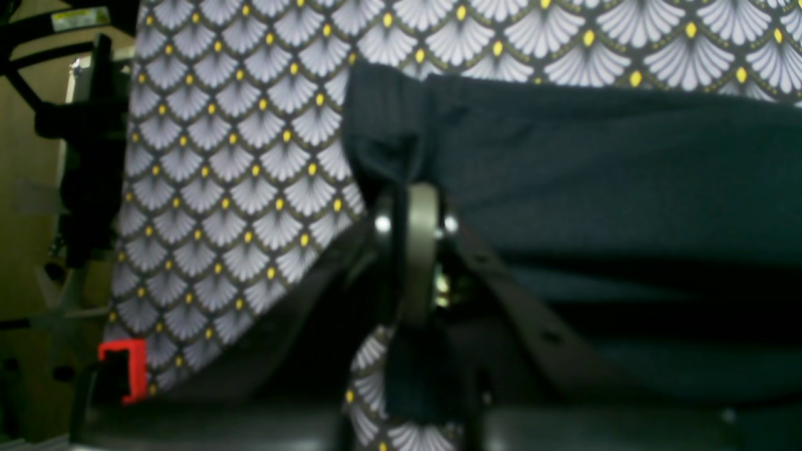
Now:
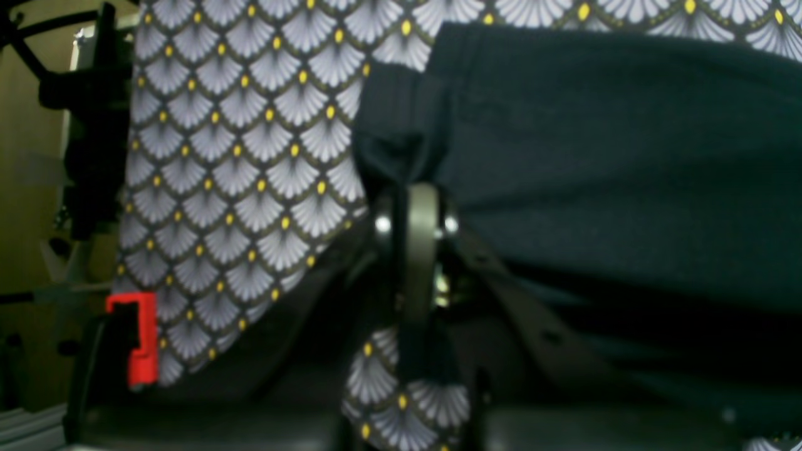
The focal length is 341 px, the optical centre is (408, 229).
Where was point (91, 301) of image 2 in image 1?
[86, 327]
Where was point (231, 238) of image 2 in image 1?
[217, 286]
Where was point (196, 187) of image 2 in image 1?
[184, 237]
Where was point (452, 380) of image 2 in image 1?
[426, 425]
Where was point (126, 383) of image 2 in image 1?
hidden
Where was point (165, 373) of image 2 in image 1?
hidden
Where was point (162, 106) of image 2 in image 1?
[151, 159]
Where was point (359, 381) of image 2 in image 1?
hidden
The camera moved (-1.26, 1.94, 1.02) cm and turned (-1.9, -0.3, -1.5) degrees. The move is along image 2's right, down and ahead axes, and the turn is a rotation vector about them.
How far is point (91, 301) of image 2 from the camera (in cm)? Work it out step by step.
In image 1: (86, 327)
Lens distortion: small
Without the rotation = (86, 327) rotated by (1.9, 0.3, 1.5) degrees = (90, 306)
Shift in y = 306 − 301 = 5 px, too small to triangulate
Depth ≈ 134.2 cm
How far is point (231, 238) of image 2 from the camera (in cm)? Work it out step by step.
In image 1: (217, 286)
Lens distortion: small
Without the rotation = (217, 286) rotated by (1.9, 0.3, 1.5) degrees = (219, 269)
Shift in y = 269 − 238 = 31 px
Pixels from centre = 269 − 229 = 40 px
Depth = (focal length × move down − pixels from centre × move ahead) ÷ shift = (341 × 1.94 − 40 × 1.02) ÷ 31 = (661.54 − 40.8) ÷ 31 = 620.74 ÷ 31 = 20.0 cm
